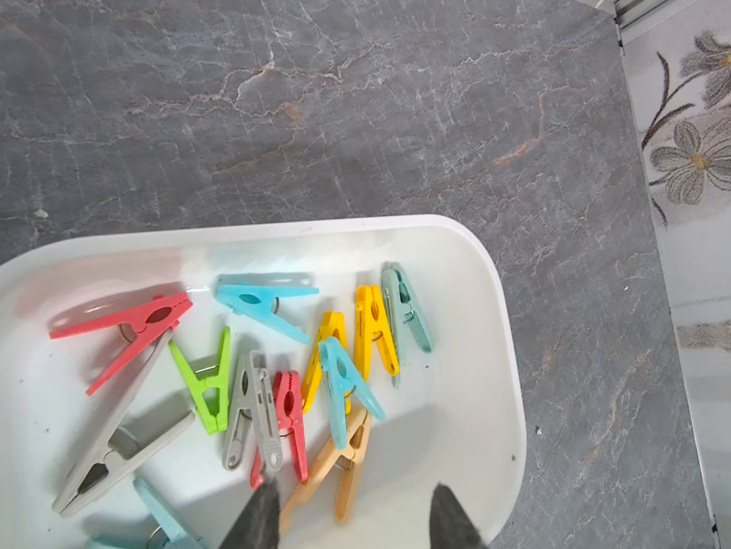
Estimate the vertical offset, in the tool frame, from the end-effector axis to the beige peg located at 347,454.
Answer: 3.6 inches down
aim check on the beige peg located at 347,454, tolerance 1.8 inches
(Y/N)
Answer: N
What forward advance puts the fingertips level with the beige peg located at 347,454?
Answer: about 3.6 inches
